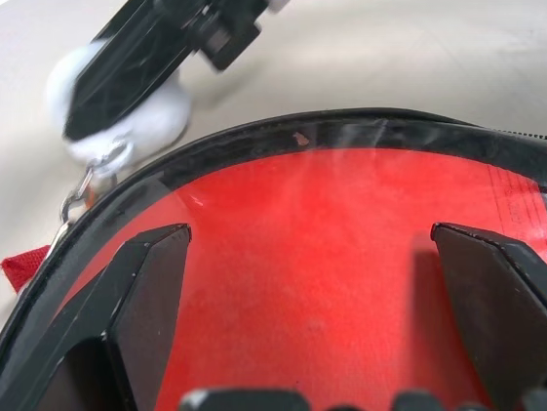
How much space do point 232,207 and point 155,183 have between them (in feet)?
0.116

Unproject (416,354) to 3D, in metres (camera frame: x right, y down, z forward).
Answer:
(0.035, 0.037, 0.093)

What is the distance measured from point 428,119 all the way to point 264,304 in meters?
0.093

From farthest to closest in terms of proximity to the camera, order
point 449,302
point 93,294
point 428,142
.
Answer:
point 428,142, point 449,302, point 93,294

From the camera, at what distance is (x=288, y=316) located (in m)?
0.105

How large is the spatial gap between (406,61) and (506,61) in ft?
0.160

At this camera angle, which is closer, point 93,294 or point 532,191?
point 93,294

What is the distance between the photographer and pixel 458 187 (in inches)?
4.82

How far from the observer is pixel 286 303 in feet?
0.353

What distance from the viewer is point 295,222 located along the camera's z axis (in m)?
0.125

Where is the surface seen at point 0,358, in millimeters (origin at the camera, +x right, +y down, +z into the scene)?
(-77, 44, 109)

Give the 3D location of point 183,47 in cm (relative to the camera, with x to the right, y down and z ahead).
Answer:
(-3.7, -6.5, 15.7)

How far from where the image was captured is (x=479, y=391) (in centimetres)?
8.6

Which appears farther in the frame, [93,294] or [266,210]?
[266,210]

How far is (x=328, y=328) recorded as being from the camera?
0.101m

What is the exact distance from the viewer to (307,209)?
0.420 feet

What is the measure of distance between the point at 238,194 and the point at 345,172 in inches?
1.55

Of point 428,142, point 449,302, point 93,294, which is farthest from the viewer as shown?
point 428,142

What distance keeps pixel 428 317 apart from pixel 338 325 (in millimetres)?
23

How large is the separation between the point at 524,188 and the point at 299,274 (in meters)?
0.076

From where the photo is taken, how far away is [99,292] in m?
0.067

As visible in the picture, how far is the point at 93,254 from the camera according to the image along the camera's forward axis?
131 millimetres

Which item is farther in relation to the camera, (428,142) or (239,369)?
(428,142)
